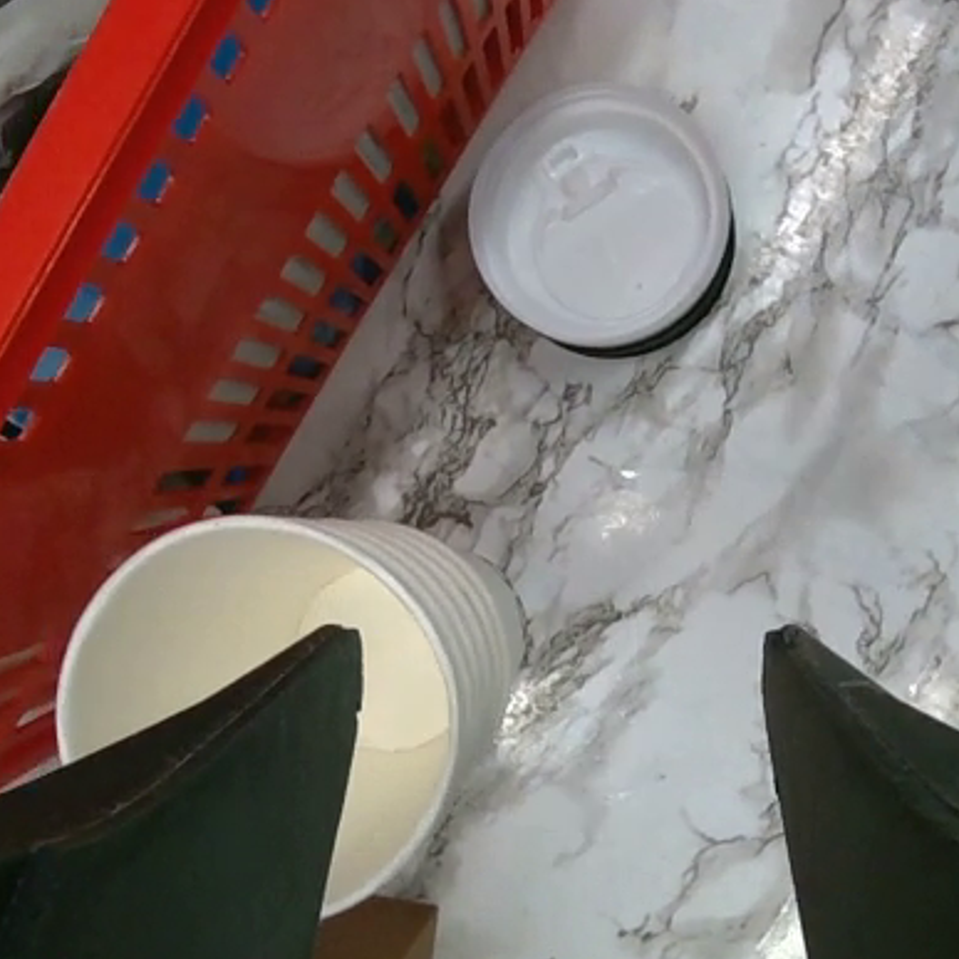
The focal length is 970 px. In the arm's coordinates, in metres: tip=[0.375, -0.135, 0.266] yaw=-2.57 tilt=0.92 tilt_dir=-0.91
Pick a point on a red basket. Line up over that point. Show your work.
Red basket: pixel (219, 244)
Going straight down, the gripper lands at: (658, 599)
Error right in the image ≈ -0.102 m
Error up in the image ≈ 0.097 m
Image right, in the arm's axes = (cos(yaw), sin(yaw)) = (cos(-2.57), sin(-2.57)) = (-0.841, -0.541)
Image up, in the arm's axes = (-sin(yaw), cos(yaw)) = (0.541, -0.841)
Move = error right · image right + error up · image up = -0.102 · (-0.841, -0.541) + 0.097 · (0.541, -0.841) = (0.138, -0.026) m
New position = tip + move = (0.375, -0.135) + (0.138, -0.026) = (0.513, -0.161) m
Length of the move = √(0.138² + (-0.026)²) = 0.140 m
Already lined up (within 0.02 m)? 0.140 ≥ 0.02, so no
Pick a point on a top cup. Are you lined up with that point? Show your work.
Top cup: pixel (209, 652)
Going straight down, the gripper lands at: (658, 599)
Error right in the image ≈ -0.112 m
Error up in the image ≈ -0.010 m
Image right, in the arm's axes = (cos(yaw), sin(yaw)) = (cos(-2.57), sin(-2.57)) = (-0.841, -0.541)
Image up, in the arm's axes = (-sin(yaw), cos(yaw)) = (0.541, -0.841)
Move = error right · image right + error up · image up = -0.112 · (-0.841, -0.541) + (-0.010) · (0.541, -0.841) = (0.089, 0.069) m
New position = tip + move = (0.375, -0.135) + (0.089, 0.069) = (0.464, -0.066) m
Length of the move = √(0.089² + 0.069²) = 0.113 m
Lined up (within 0.02 m)? 0.113 ≥ 0.02, so no
